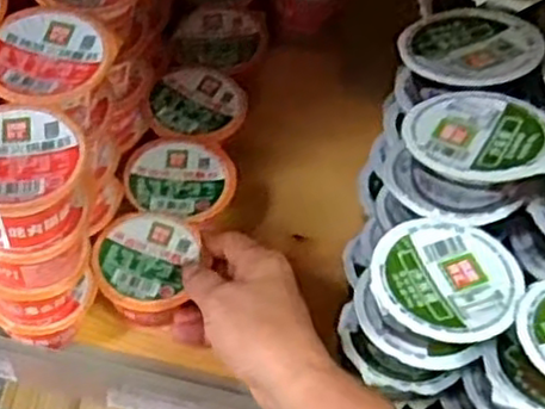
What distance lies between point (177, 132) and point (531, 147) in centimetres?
23.3

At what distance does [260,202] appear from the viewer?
605 mm

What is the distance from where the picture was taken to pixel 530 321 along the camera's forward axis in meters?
0.414

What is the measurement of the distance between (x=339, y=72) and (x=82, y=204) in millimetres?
338

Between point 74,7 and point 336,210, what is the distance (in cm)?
25.6

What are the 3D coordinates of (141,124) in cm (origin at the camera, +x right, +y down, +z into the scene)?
(-9.7, -5.9, 56.9)

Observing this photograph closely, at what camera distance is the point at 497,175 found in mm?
429

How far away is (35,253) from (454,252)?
21.7cm

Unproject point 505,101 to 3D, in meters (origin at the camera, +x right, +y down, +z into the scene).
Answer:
(0.113, -0.050, 0.465)

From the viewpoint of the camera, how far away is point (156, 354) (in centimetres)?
51.1

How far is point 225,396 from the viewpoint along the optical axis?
0.509 m

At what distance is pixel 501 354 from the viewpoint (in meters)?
0.434

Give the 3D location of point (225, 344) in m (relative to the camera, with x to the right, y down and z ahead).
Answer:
(-0.026, 0.076, 0.421)

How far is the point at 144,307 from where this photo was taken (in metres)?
0.479

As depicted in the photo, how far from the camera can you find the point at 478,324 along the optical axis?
41.1 cm

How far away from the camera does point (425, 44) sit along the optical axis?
491 millimetres
